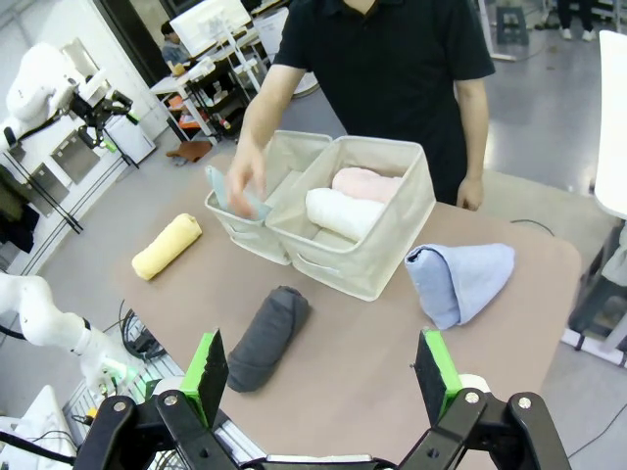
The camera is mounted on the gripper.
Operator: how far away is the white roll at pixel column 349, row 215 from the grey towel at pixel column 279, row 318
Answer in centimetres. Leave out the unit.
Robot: 22.9
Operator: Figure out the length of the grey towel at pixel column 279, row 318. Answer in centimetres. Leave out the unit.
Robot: 20.8
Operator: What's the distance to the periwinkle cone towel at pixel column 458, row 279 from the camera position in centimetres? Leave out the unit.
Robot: 47.2
